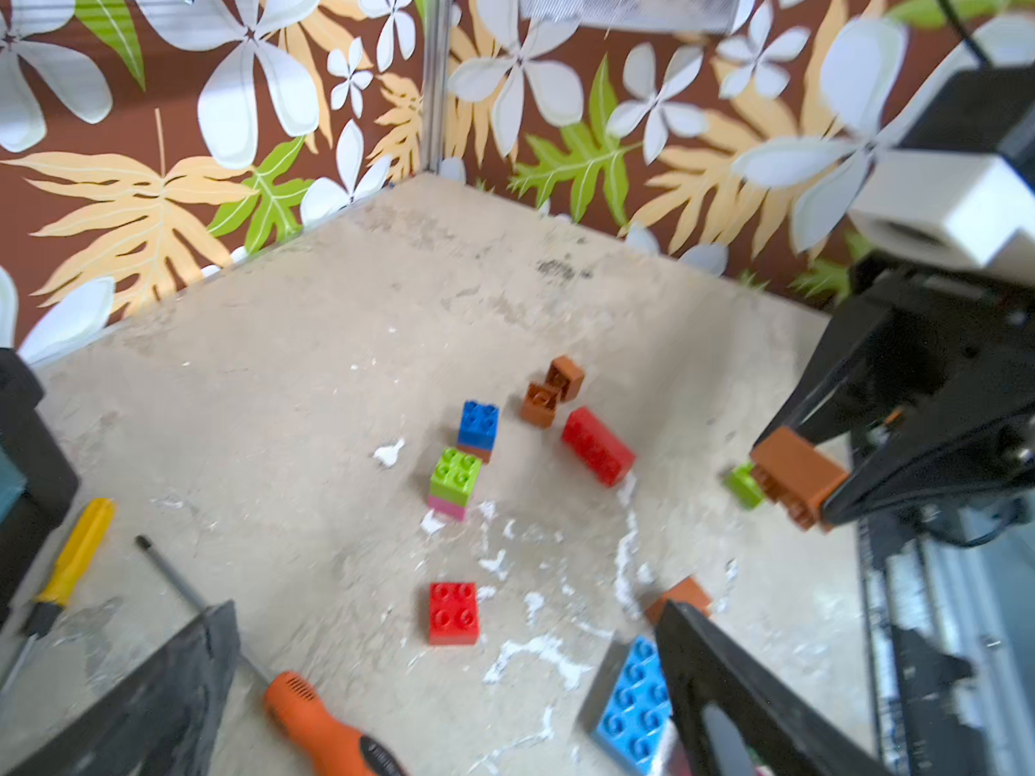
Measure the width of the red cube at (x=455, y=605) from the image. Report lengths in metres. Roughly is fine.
0.03 metres.
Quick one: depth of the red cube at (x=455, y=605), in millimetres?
290 millimetres.
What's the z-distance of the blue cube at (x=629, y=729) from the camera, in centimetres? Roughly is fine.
25 centimetres.
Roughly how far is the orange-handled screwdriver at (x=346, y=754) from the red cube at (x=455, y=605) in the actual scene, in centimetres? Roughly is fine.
10 centimetres.
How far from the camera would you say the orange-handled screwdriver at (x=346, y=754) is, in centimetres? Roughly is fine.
22 centimetres.
